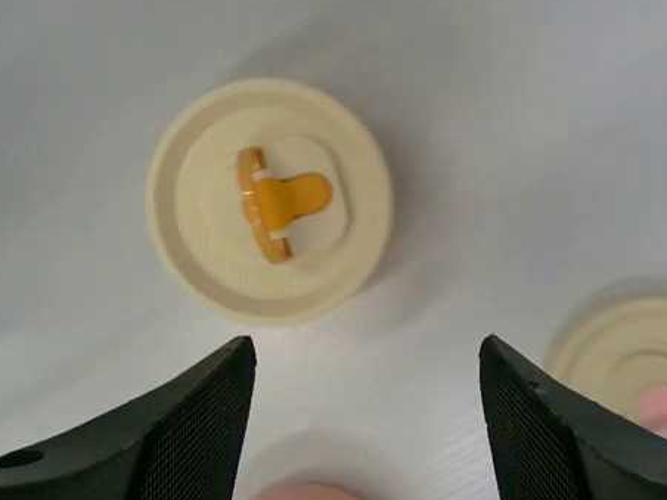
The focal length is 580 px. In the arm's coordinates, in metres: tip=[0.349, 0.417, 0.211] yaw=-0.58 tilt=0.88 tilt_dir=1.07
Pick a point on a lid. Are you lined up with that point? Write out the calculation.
Lid: at (269, 191)
Spot straight below the gripper: (399, 302)
Error right in the picture ≈ -0.056 m
Error up in the picture ≈ 0.055 m
Picture right, in the arm's axes = (cos(yaw), sin(yaw)) = (cos(-0.58), sin(-0.58)) = (0.836, -0.548)
Picture up, in the arm's axes = (-sin(yaw), cos(yaw)) = (0.548, 0.836)
Move = error right * picture right + error up * picture up = -0.056 * (0.836, -0.548) + 0.055 * (0.548, 0.836) = (-0.017, 0.077) m
Target = tip + move = (0.349, 0.417) + (-0.017, 0.077) = (0.332, 0.494) m
Distance to move = sqrt((-0.017)^2 + 0.077^2) = 0.079 m
Lined up (within 0.02 m)? 0.079 >= 0.02, so no
